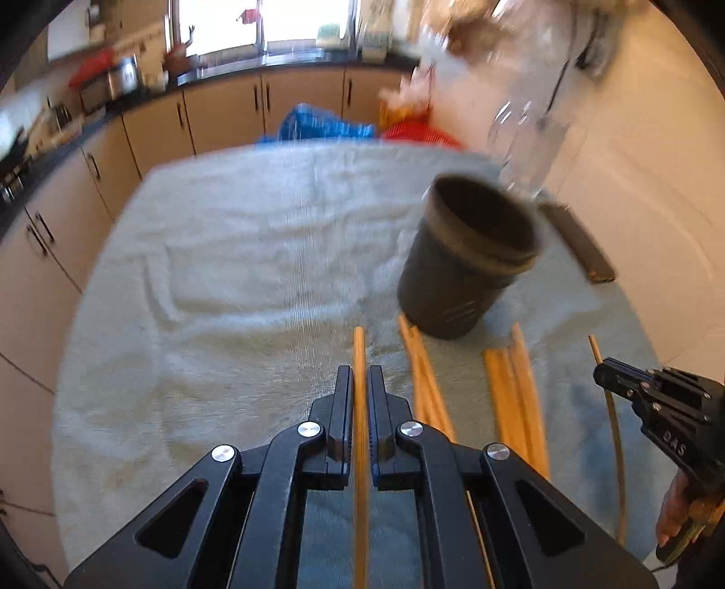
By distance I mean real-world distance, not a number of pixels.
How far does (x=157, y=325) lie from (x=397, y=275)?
215 millimetres

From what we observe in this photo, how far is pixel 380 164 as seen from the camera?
1.219 ft

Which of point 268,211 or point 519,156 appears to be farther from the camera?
point 519,156

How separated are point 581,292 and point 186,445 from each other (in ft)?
1.384

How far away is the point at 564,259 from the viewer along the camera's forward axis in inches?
11.78

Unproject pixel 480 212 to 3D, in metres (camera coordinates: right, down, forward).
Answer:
(0.088, -0.065, 0.182)

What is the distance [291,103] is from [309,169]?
999mm

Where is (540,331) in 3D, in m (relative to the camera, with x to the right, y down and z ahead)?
(0.172, 0.028, 0.225)

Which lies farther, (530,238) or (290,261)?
(290,261)

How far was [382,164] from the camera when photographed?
0.370 m

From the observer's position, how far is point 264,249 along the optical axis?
24.9 cm

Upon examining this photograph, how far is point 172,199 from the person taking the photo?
0.955 feet

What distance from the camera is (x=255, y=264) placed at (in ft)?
0.778

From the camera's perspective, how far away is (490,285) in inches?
6.12

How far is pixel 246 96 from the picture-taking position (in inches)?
35.66

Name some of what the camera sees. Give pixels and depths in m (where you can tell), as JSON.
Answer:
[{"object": "dark perforated utensil holder", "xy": [471, 254], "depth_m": 0.140}, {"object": "thin wooden chopstick", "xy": [359, 347]}]

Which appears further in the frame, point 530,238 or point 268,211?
point 268,211

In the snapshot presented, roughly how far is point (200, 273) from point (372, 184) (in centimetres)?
23.1
